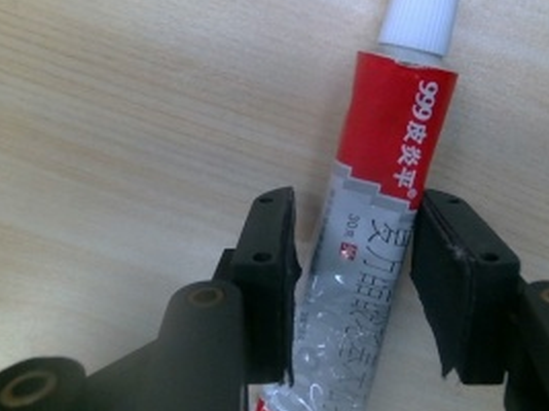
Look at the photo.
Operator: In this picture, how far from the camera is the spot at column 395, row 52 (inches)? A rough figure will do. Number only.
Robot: 3
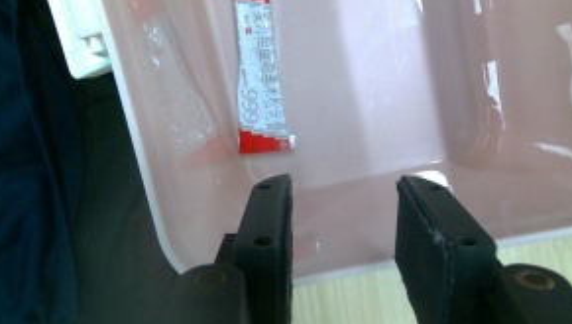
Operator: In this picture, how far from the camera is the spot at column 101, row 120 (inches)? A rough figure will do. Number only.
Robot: 13
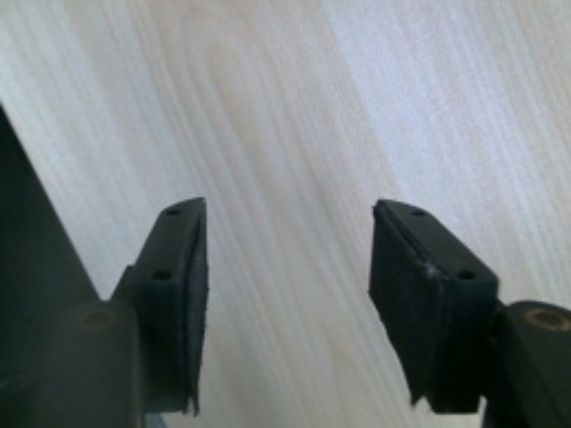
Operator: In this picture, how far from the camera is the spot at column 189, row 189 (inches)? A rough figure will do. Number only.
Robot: 6
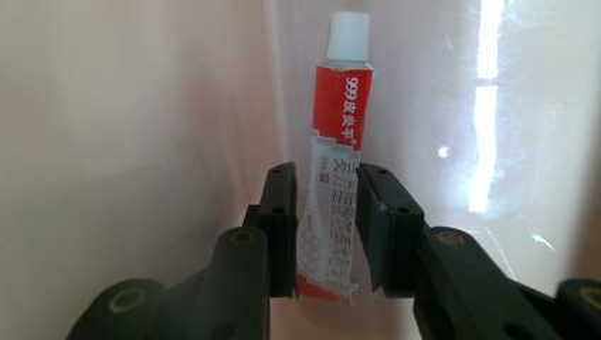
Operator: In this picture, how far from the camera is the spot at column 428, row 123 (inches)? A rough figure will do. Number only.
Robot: 5
